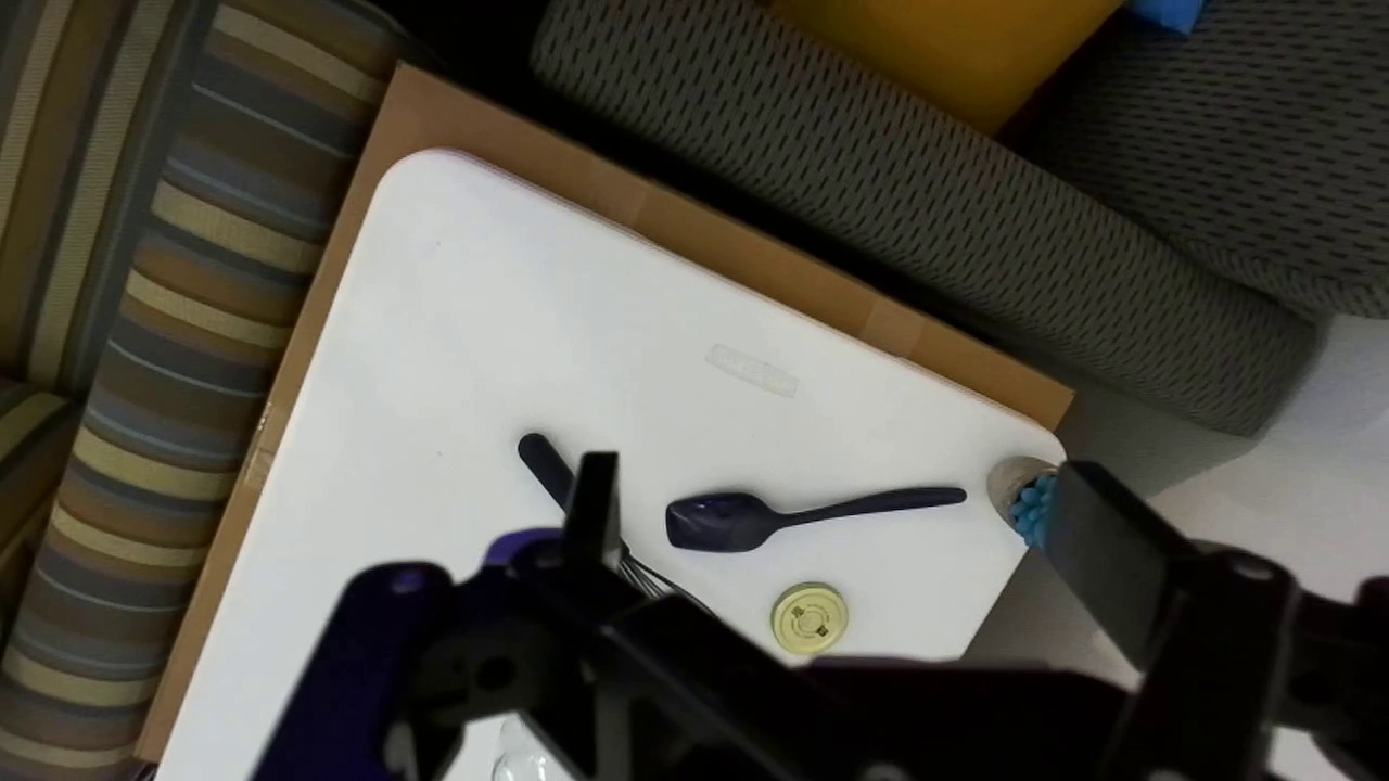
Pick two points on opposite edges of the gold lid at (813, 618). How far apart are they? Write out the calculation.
Real span ≈ 6.6 cm
Edges: (772, 618), (846, 618)
Span in the image = 846 - 772 = 74 px
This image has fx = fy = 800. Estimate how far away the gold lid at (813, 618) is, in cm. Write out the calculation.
Depth = focal length × real span / span in the image = 800 × 6.6 / 74 = 71.4 cm
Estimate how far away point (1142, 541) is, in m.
0.13
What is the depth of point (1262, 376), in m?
0.75
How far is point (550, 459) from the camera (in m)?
0.61
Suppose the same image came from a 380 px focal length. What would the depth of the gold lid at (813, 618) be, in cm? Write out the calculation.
Depth = focal length × real span / span in the image = 380 × 6.6 / 74 = 33.9 cm
